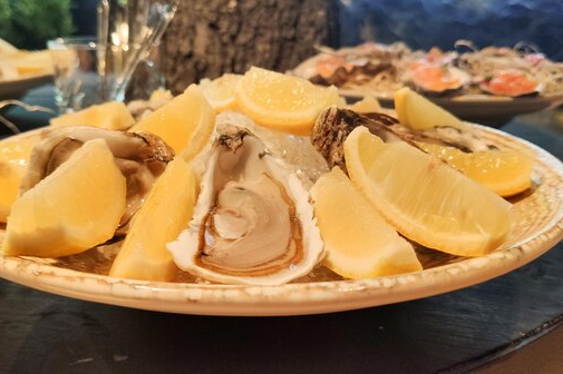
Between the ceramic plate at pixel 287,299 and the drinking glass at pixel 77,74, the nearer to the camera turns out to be the ceramic plate.
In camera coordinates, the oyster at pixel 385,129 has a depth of 52.3 cm.
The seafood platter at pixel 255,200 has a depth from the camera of 45.4 cm.
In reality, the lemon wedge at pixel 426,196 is 3.7 cm wide.
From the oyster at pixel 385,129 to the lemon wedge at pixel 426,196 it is 6.5 cm.
